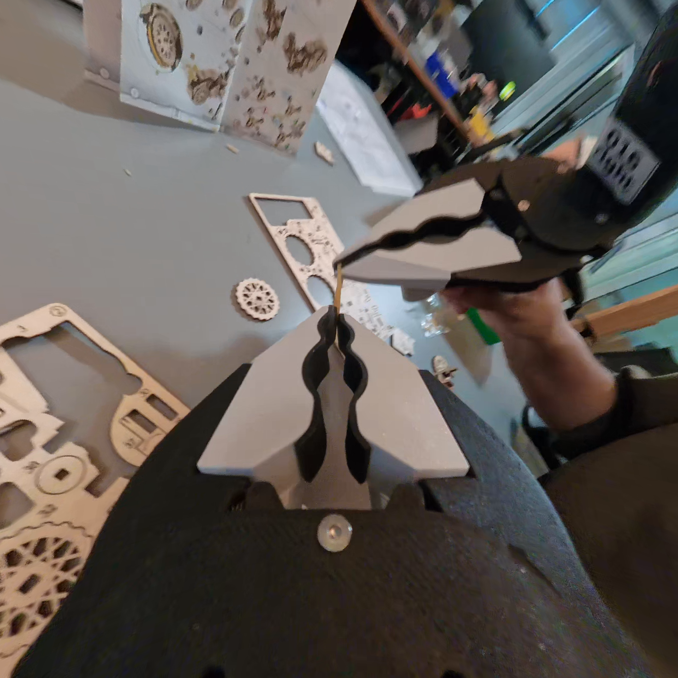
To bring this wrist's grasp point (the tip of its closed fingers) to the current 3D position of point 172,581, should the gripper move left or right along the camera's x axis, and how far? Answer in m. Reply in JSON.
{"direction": "left", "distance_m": 0.026}

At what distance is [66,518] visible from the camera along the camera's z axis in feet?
0.330

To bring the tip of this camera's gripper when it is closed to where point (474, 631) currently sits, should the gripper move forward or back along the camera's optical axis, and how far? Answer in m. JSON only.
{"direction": "back", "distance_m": 0.113}

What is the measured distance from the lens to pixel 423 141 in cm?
278.1

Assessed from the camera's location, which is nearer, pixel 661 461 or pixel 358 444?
pixel 358 444

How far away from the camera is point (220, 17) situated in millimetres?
187

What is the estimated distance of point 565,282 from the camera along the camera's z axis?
107.6 centimetres

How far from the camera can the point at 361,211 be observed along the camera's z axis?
0.375m

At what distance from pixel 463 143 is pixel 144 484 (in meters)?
3.860

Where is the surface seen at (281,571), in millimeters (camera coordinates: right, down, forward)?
(-9, 37, 45)

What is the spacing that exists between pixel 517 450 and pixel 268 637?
0.472m

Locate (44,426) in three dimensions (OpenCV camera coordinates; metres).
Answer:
(-0.108, 0.032, 0.105)

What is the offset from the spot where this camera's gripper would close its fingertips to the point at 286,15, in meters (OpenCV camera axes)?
(-0.040, -0.232, 0.063)

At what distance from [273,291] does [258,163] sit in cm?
14.1

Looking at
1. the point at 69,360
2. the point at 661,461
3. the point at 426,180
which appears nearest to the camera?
the point at 69,360

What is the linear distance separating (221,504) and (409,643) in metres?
0.039

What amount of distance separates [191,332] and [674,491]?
1.208ft

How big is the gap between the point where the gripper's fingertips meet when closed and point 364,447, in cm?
9.2

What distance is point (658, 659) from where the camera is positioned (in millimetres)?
178

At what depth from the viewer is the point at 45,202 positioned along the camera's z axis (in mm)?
137

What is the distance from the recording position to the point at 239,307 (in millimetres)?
189

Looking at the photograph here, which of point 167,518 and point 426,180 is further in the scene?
point 426,180

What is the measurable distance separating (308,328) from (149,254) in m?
0.115

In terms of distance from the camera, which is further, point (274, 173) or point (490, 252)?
point (274, 173)

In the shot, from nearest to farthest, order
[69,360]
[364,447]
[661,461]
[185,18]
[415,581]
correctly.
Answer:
[415,581], [364,447], [69,360], [185,18], [661,461]

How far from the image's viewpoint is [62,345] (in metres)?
0.121

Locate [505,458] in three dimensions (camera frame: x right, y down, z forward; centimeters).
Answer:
(3.9, 2.8, 6.7)
